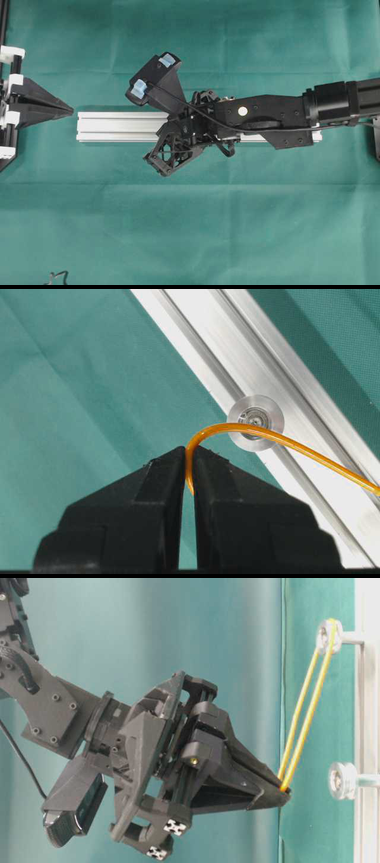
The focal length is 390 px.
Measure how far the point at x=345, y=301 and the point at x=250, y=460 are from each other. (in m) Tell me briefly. Best guess: 0.127 m.
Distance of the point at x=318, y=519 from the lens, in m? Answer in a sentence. It's 0.254 m away.
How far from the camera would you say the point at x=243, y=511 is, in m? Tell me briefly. 0.081 m, roughly.
